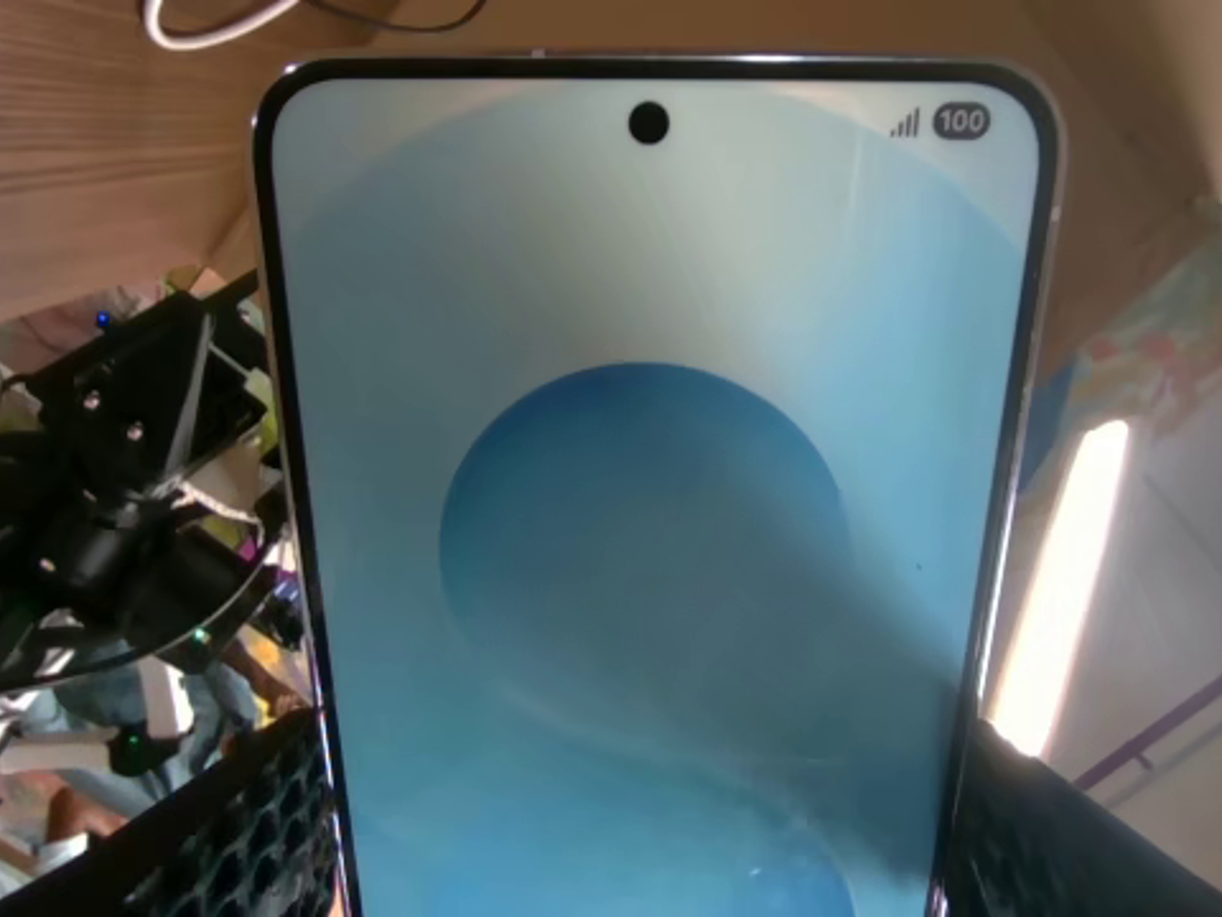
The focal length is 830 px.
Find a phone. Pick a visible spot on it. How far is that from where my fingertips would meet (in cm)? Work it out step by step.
Where the fingertips would meet: pixel (637, 753), depth: about 9.5 cm
Phone: pixel (653, 278), depth: about 7.6 cm
Forward = object depth - fingertip depth = 7.6 - 9.5 = -1.9 cm
Right of the fingertips: about 0.2 cm
Down from the fingertips: about -5.1 cm
Total distance = sqrt(forward^2 + right^2 + down^2) = sqrt((-1.9)^2 + 0.2^2 + (-5.1)^2) = 5.4 cm
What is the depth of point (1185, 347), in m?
3.03
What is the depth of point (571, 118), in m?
0.07
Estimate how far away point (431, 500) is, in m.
0.08
